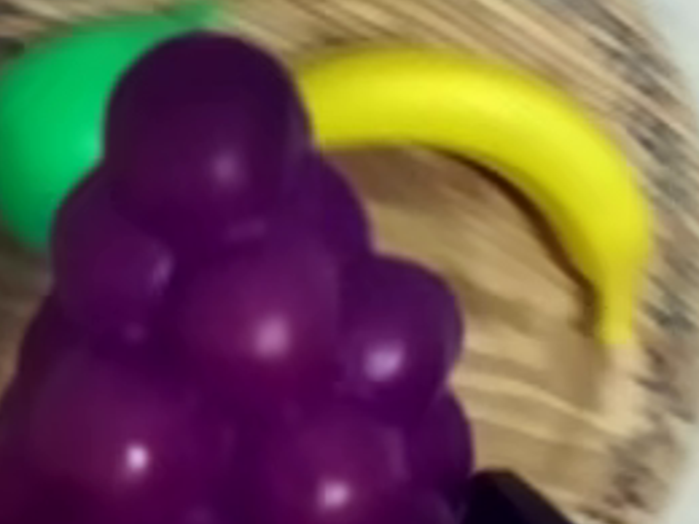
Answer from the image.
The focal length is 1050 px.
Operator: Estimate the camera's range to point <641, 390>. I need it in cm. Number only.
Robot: 39.1
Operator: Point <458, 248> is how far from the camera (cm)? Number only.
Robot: 36.8
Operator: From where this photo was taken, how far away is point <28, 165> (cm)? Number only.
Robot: 26.9
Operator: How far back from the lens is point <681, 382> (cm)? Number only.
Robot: 39.3
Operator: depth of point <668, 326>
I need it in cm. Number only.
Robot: 38.9
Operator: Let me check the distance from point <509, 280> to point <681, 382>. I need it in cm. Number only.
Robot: 8.5
